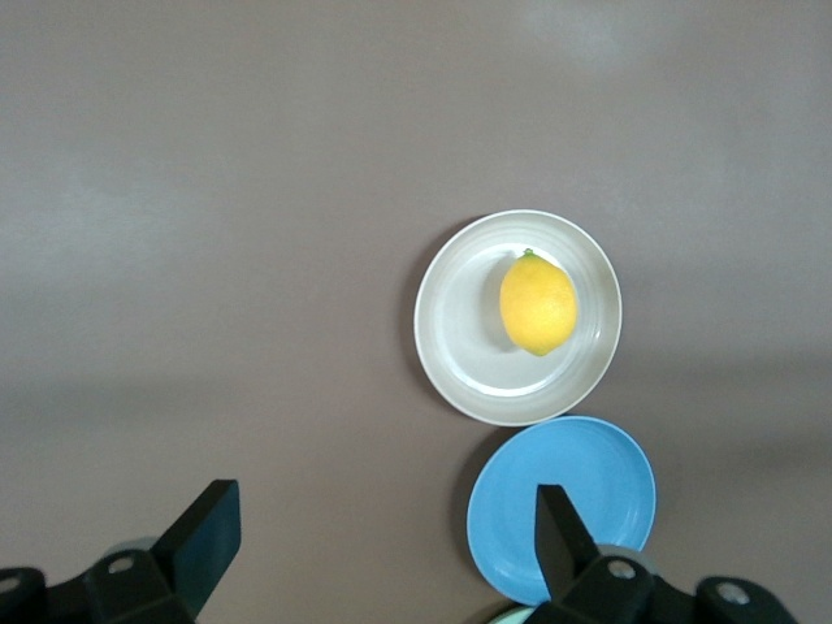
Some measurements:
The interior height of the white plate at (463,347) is 1.6 cm.
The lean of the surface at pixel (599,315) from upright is 62 degrees.
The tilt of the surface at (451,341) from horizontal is 8 degrees.
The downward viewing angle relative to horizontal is 78 degrees.
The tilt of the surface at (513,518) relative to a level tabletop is 4 degrees.
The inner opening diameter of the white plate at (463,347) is 18.8 cm.
